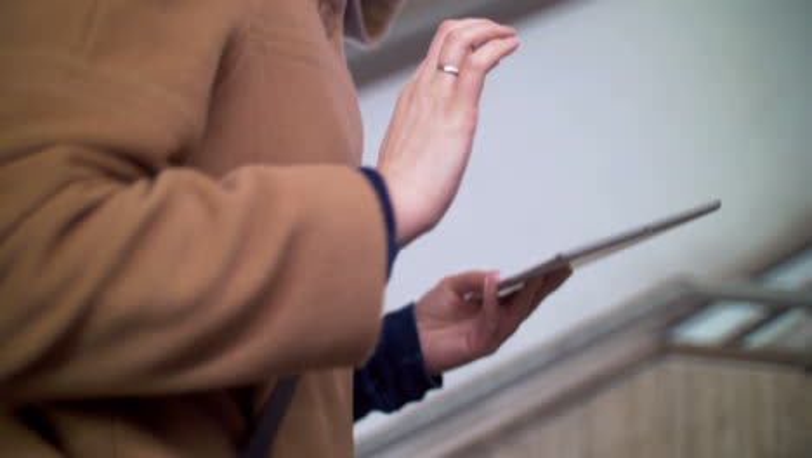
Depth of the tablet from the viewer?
80.1 centimeters
